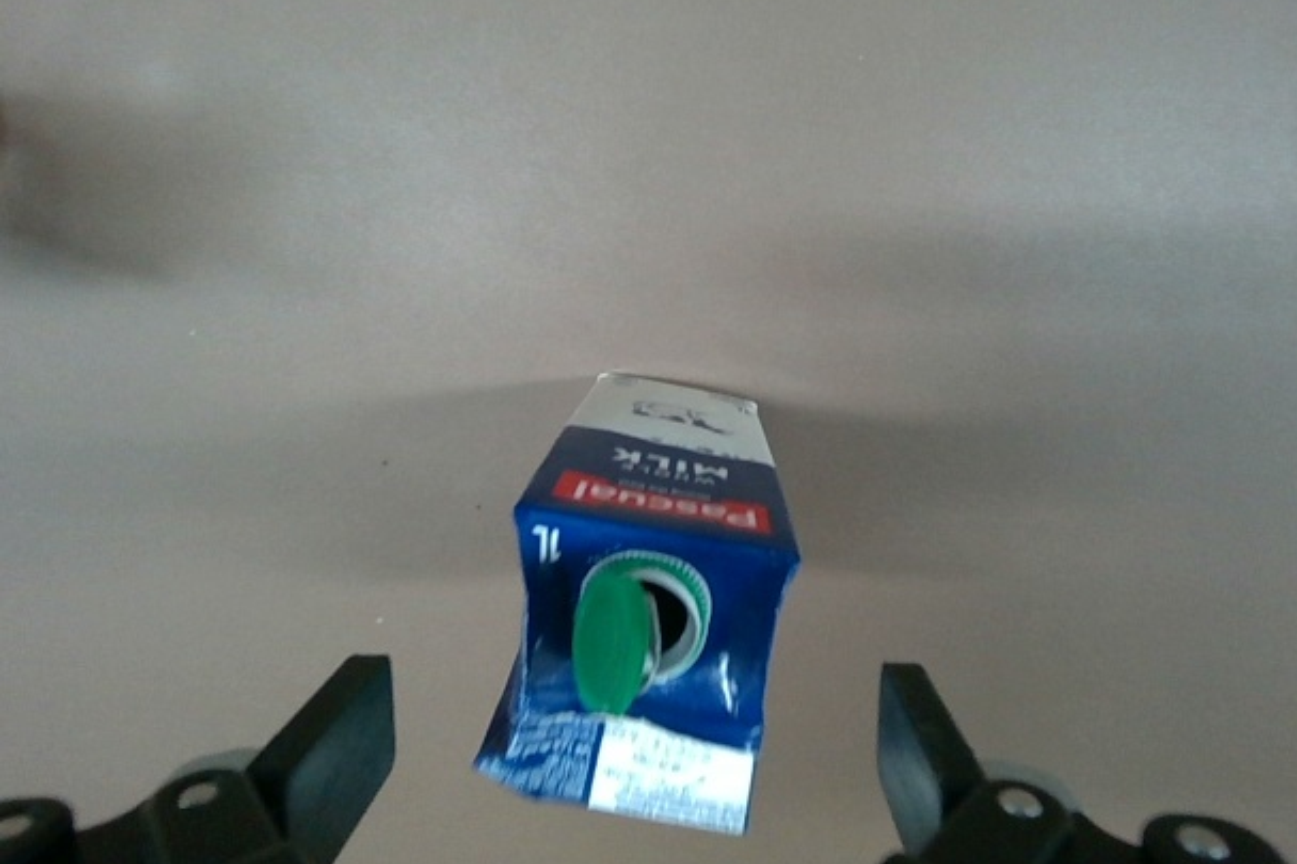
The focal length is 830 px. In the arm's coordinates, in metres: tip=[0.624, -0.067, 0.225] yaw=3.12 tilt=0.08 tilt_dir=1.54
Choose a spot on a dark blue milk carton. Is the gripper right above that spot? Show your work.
Dark blue milk carton: pixel (655, 536)
Where the gripper would land: (643, 658)
Offset right in the picture ≈ 0.003 m
Offset up in the picture ≈ 0.021 m
Picture right, in the arm's axes = (cos(yaw), sin(yaw)) = (cos(3.12), sin(3.12)) = (-1.000, 0.022)
Picture up, in the arm's axes = (-sin(yaw), cos(yaw)) = (-0.022, -1.000)
Move = offset right × picture right + offset up × picture up = 0.003 × (-1.000, 0.022) + 0.021 × (-0.022, -1.000) = (-0.003, -0.021) m
New position = tip + move = (0.624, -0.067) + (-0.003, -0.021) = (0.621, -0.088) m
Distance to move = √((-0.003)² + (-0.021)²) = 0.021 m
Lined up (within 0.02 m)? 0.021 ≥ 0.02, so no
